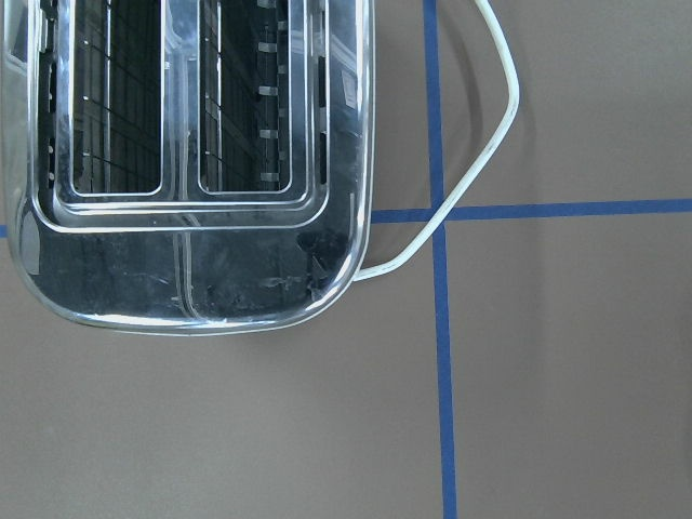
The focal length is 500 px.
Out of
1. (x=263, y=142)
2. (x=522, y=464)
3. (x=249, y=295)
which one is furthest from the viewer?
(x=522, y=464)

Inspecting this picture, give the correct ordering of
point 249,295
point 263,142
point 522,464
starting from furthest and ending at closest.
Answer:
point 522,464
point 263,142
point 249,295

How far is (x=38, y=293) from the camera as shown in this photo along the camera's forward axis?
205 millimetres

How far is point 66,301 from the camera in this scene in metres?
0.203

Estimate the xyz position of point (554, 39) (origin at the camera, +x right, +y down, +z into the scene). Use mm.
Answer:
(157, -168, 378)

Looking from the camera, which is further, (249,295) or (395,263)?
(395,263)

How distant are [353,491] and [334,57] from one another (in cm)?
30.8

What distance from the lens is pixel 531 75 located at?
378mm

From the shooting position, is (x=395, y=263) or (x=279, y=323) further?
(x=395, y=263)

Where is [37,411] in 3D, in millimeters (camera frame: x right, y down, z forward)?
(-238, 116, 386)

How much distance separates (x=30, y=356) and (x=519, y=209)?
15.38 inches

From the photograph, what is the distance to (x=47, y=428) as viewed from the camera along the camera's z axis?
385mm

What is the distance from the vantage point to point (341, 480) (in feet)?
1.233

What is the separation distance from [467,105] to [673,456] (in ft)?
0.990

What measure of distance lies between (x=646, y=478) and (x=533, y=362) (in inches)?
4.64

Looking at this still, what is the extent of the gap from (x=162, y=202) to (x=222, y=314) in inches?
1.99

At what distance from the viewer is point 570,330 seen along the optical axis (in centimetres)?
37.2

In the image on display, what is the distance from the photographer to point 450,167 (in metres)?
0.379

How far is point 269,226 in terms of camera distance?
20.0 cm

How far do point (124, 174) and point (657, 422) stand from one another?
395 millimetres

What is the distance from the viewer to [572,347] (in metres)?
0.372

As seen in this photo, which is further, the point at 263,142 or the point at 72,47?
the point at 263,142

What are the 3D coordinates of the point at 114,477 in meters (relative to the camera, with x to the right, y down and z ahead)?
(-0.177, 0.165, 0.382)
